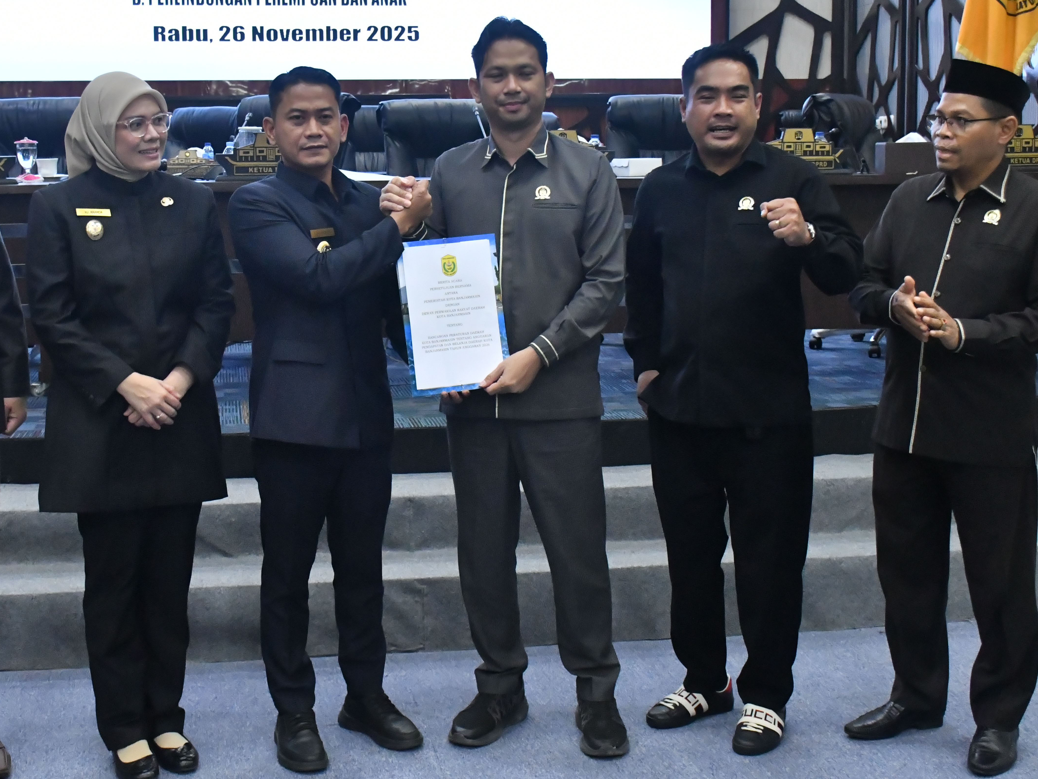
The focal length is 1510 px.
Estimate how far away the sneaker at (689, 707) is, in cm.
383.9
